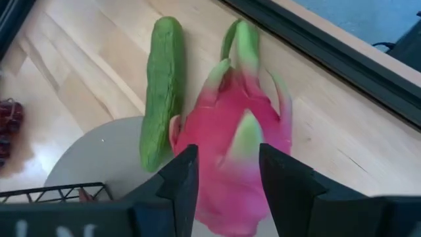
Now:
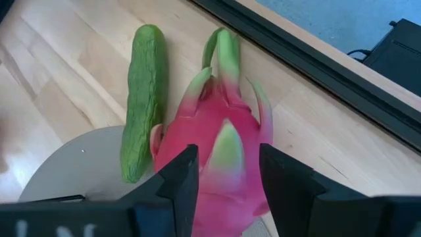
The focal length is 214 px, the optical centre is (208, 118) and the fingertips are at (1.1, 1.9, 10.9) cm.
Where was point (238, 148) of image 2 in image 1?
[259, 138]
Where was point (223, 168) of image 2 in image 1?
[244, 158]
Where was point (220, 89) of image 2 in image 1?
[239, 81]
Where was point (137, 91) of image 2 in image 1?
[155, 82]
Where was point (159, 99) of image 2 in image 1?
[177, 90]
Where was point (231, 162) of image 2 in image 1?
[252, 151]
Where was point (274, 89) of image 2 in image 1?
[294, 80]
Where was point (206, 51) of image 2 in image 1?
[224, 43]
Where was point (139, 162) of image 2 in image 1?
[157, 152]
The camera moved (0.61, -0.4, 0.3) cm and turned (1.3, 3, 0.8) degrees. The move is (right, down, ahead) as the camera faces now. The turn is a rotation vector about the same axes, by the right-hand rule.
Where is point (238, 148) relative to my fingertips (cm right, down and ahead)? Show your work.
Same point in image 1: (259, 138)
Lens distortion: small, but the point shifts too little to triangulate reliably
Depth by eye ≈ 12.0 cm
Right of the camera = (x − centre x) × depth / focal length = (238 − 208) × 12.0 / 214 = 1.7 cm
Down from the camera = (y − centre y) × depth / focal length = (148 − 118) × 12.0 / 214 = 1.7 cm
From the fingertips = (right, down, depth) − fingertips = (1.7, 1.7, 12.0) − (1.1, 1.9, 10.9) = (0.6, -0.2, 1.1) cm
If I closed now, would that point be between the fingertips? maybe
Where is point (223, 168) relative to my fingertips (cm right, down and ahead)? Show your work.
Same point in image 1: (244, 158)
Lens distortion: small
With the camera's turn undone = (244, 158) rotated by (-1.3, -3, -0.8) degrees = (233, 162)
Disparity in x = 233 − 223 = 10 px
Pixels from centre = 233 − 208 = 25 px
Depth = (focal length × move right − pixels from centre × move ahead) / disparity = (214 × 0.61 − 25 × 0.3) / 10 = (130.54 − 7.5) / 10 = 123.04 / 10 = 12.3 cm
Right of the camera = (x − centre x) × depth / focal length = (223 − 208) × 12.3 / 214 = 0.9 cm
Down from the camera = (y − centre y) × depth / focal length = (168 − 118) × 12.3 / 214 = 2.9 cm
From the fingertips = (right, down, depth) − fingertips = (0.9, 2.9, 12.3) − (1.1, 1.9, 10.9) = (-0.2, 1.0, 1.4) cm
If I closed now, would that point be between the fingertips? maybe
